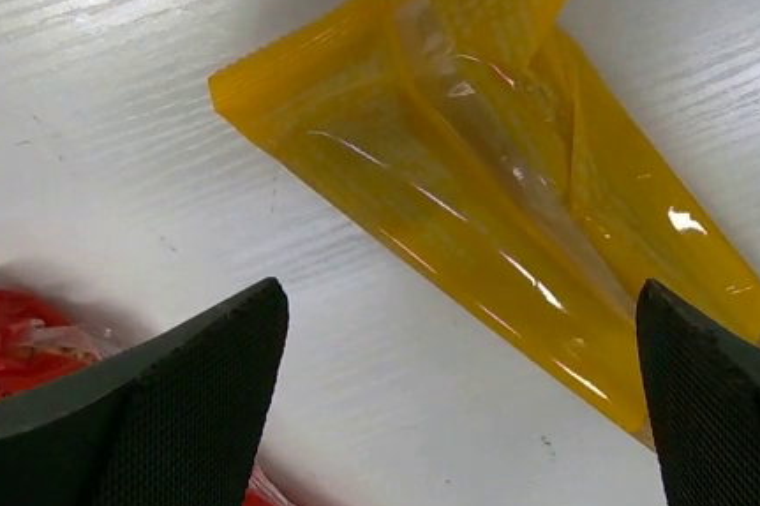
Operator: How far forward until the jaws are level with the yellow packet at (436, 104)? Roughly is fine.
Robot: 5 cm
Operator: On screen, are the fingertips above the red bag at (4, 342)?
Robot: Yes
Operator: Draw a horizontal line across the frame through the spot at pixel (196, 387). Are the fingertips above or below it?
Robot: Above
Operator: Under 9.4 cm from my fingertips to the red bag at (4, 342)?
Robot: No
